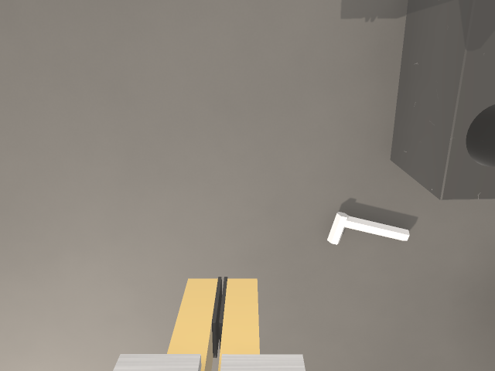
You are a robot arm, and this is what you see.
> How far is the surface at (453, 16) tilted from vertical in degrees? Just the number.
0
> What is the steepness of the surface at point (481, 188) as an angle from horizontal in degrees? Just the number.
0
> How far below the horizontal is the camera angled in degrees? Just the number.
70
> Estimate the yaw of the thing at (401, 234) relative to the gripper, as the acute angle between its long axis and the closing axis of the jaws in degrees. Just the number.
14
